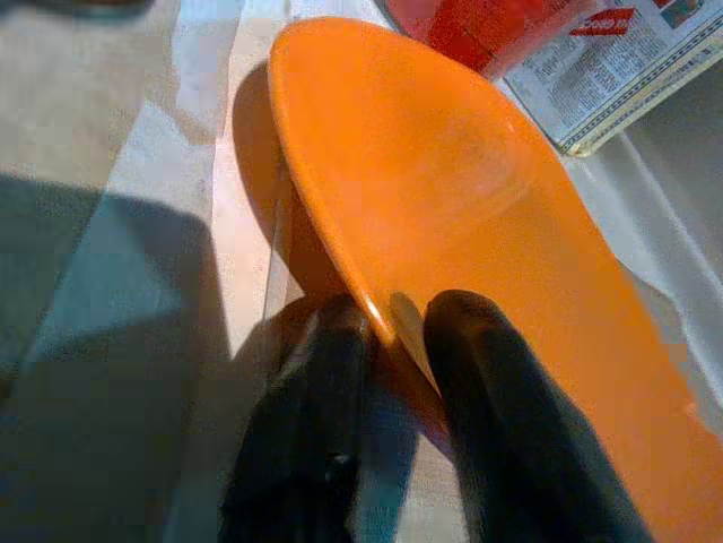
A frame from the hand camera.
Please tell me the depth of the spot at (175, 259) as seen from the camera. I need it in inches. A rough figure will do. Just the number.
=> 4
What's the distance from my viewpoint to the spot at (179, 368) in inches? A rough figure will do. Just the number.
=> 3
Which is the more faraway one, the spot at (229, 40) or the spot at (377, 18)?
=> spot at (377, 18)
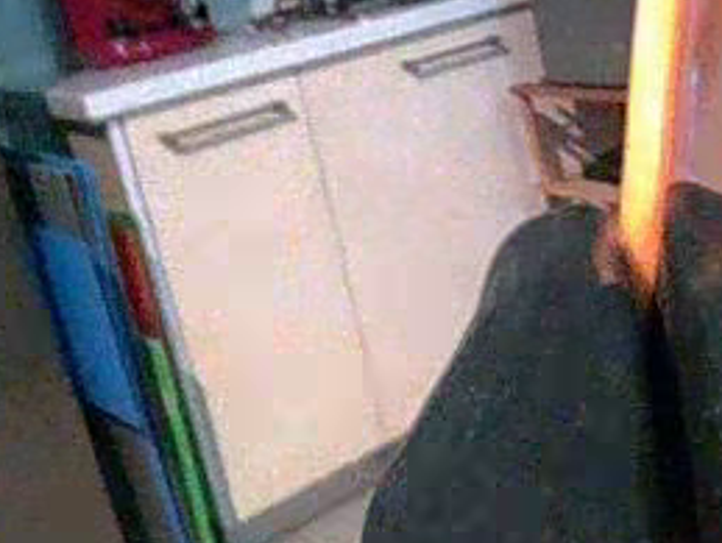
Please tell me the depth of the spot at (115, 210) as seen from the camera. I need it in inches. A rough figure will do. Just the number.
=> 58
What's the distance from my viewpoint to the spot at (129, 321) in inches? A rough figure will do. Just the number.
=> 57
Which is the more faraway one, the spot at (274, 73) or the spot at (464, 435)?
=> spot at (274, 73)
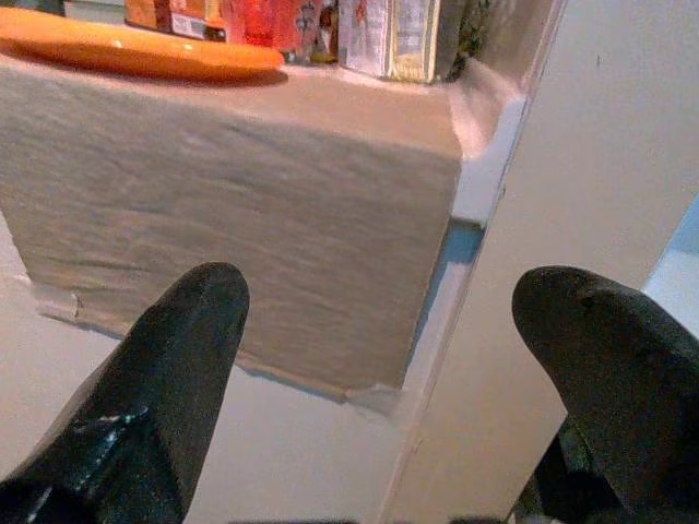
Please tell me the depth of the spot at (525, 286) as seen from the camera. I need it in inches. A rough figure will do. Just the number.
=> 4
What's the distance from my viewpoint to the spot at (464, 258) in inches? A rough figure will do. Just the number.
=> 10
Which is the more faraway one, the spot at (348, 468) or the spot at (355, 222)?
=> spot at (348, 468)
